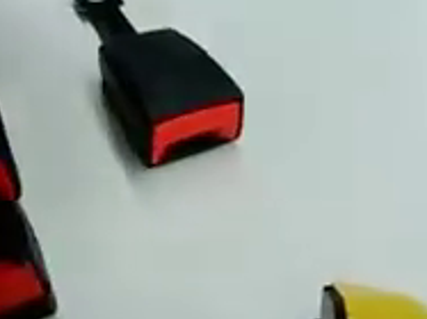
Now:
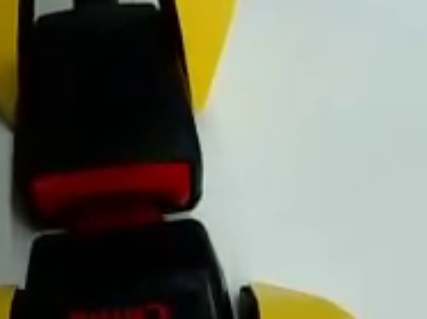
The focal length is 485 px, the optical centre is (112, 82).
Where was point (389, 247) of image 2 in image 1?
[344, 134]
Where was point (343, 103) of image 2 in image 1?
[288, 68]
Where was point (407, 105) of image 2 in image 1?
[327, 62]
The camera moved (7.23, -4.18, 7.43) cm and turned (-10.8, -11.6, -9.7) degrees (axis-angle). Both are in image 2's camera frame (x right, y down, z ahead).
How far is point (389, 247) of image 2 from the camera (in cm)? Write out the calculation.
Match in image 1: (344, 134)
Lens distortion: too large to triangulate
Depth ≈ 12.7 cm
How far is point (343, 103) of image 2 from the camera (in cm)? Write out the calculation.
Match in image 1: (288, 68)
Lens distortion: too large to triangulate
Depth ≈ 16.2 cm
